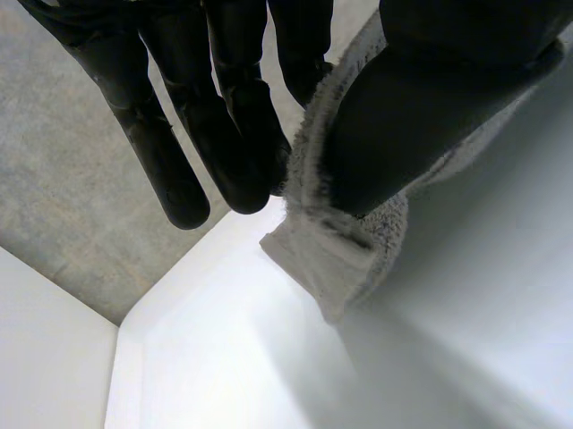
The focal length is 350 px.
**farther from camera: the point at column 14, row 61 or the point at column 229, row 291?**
The point at column 14, row 61.

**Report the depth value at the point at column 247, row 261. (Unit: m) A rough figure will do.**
0.47 m.

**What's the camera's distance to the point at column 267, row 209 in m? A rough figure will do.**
0.55 m.

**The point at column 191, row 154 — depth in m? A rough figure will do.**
0.64 m.

